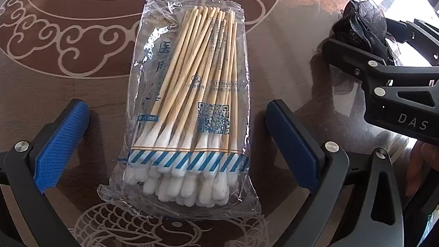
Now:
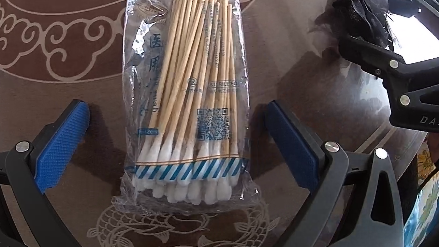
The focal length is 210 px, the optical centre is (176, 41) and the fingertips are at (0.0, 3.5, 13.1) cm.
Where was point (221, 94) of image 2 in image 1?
[223, 92]
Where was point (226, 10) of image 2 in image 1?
[231, 26]
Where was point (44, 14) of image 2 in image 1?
[63, 18]
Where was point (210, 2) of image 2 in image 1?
[218, 18]
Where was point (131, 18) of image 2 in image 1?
[145, 27]
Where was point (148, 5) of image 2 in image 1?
[161, 17]
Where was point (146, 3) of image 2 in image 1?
[159, 16]
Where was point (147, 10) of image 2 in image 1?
[160, 21]
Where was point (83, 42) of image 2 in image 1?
[97, 45]
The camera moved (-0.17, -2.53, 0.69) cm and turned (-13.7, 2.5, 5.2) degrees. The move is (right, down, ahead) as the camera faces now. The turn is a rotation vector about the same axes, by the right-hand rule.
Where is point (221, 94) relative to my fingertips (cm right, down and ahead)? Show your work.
Same point in image 1: (223, 92)
Lens distortion: small
With the camera's turn undone = (223, 92) rotated by (13.7, -2.5, -5.2) degrees = (214, 37)
Shift in y = 37 - 94 = -57 px
Pixels from centre = 37 - 41 = -4 px
Depth = (focal length * move down - pixels from centre * move ahead) / shift = (210 * (-2.53) - (-4) * 0.69) / (-57) = (-531.3 - (-2.76)) / (-57) = -528.54 / (-57) = 9.3 cm
Right of the camera = (x - centre x) * depth / focal length = (221 - 176) * 9.3 / 210 = 2.0 cm
Down from the camera = (y - centre y) * depth / focal length = (94 - 41) * 9.3 / 210 = 2.3 cm
Offset = (right, down, depth) - fingertips = (2.0, 2.3, 9.3) - (0.0, 3.5, 13.1) = (2.0, -1.2, -3.8) cm
Is that point where the fingertips would close? no
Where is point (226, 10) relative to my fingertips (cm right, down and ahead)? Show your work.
Same point in image 1: (231, 26)
Lens distortion: small
With the camera's turn undone = (231, 26) rotated by (13.7, -2.5, -5.2) degrees = (220, -31)
Shift in y = -31 - 10 = -41 px
Pixels from centre = -31 - 41 = -72 px
Depth = (focal length * move down - pixels from centre * move ahead) / shift = (210 * (-2.53) - (-72) * 0.69) / (-41) = (-531.3 - (-49.68)) / (-41) = -481.62 / (-41) = 11.7 cm
Right of the camera = (x - centre x) * depth / focal length = (226 - 176) * 11.7 / 210 = 2.8 cm
Down from the camera = (y - centre y) * depth / focal length = (10 - 41) * 11.7 / 210 = -1.7 cm
Offset = (right, down, depth) - fingertips = (2.8, -1.7, 11.7) - (0.0, 3.5, 13.1) = (2.8, -5.2, -1.4) cm
Is that point where the fingertips would close? no
